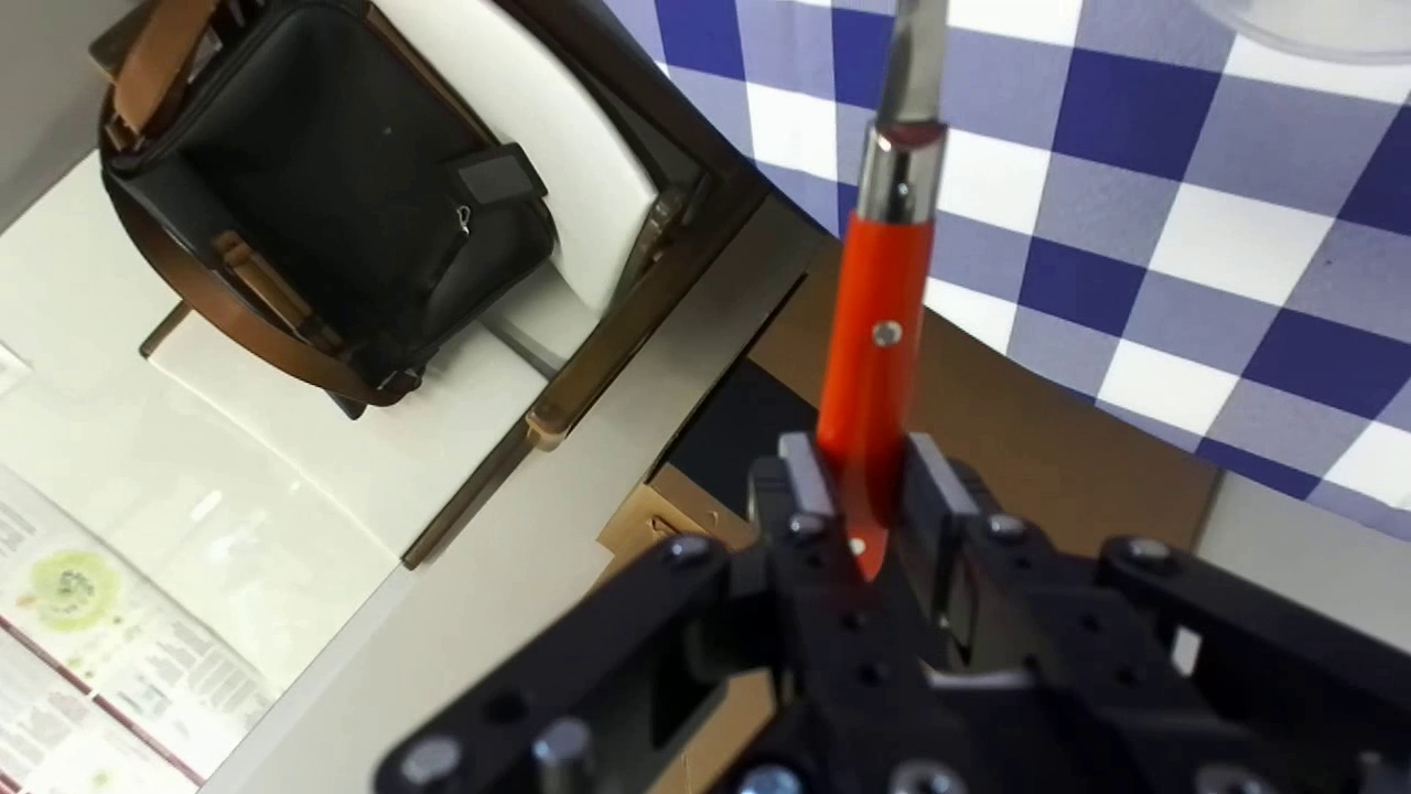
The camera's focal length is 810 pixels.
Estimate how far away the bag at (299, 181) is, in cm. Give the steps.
True span: about 33.4 cm
Edges: (184, 301), (419, 59)
Apparent span = sqrt((419 - 184)^2 + (301 - 59)^2) = 337 px
Distance = focal length * true span / apparent span = 810 * 33.4 / 337 = 80.3 cm
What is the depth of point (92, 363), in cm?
107.9
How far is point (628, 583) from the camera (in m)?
0.11
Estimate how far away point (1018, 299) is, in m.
0.36
